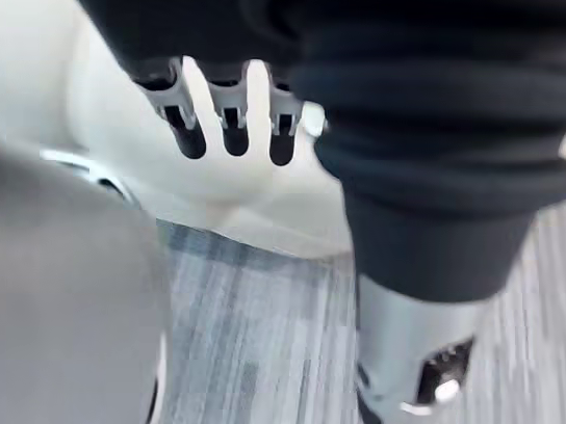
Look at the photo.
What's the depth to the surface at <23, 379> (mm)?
Roughly 145 mm.
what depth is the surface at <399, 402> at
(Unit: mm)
Roughly 88 mm.
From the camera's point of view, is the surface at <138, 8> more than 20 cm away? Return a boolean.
False
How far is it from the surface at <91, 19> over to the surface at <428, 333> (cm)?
Roughly 10.5 cm.
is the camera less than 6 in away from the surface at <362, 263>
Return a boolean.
True
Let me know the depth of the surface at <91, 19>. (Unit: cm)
Roughly 7.3 cm.
